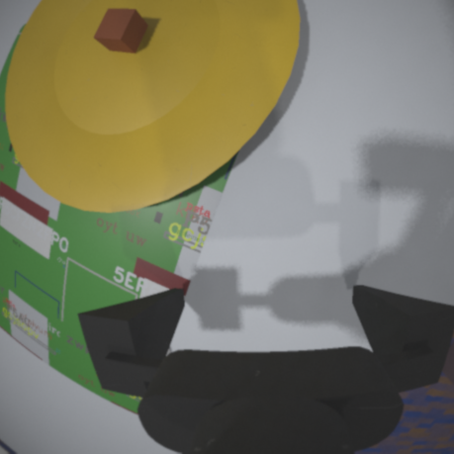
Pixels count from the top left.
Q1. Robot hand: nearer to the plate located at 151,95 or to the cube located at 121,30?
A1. the plate

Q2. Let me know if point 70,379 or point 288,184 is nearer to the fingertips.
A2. point 288,184

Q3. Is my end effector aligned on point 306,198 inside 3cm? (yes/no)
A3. no

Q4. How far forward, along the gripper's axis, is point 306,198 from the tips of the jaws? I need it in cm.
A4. roughly 0.8cm

